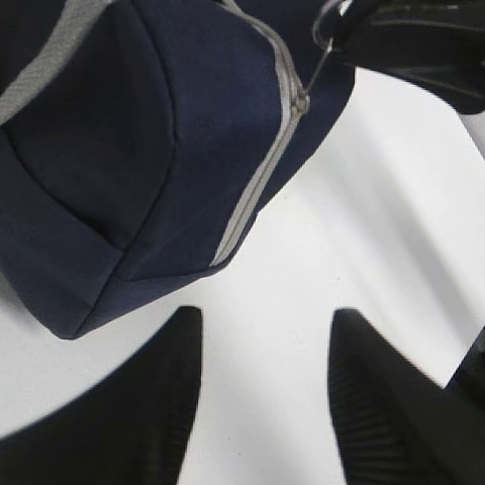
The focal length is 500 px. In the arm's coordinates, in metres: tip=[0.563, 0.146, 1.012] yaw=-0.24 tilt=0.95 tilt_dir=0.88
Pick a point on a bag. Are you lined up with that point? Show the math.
Bag: at (91, 152)
Going straight down, the gripper lands at: (59, 423)
Error right in the picture ≈ -0.037 m (measured parallel to the ground, though from here the point appears right of the landing spot)
Error up in the picture ≈ 0.090 m
Picture right, in the arm's axes = (cos(yaw), sin(yaw)) = (cos(-0.24), sin(-0.24)) = (0.971, -0.238)
Picture up, in the arm's axes = (-sin(yaw), cos(yaw)) = (0.238, 0.971)
Move = error right * picture right + error up * picture up = -0.037 * (0.971, -0.238) + 0.090 * (0.238, 0.971) = (-0.015, 0.096) m
Target = tip + move = (0.563, 0.146) + (-0.015, 0.096) = (0.548, 0.242) m
Distance to move = sqrt((-0.015)^2 + 0.096^2) = 0.097 m
Lined up (within 0.02 m)? 0.097 >= 0.02, so no
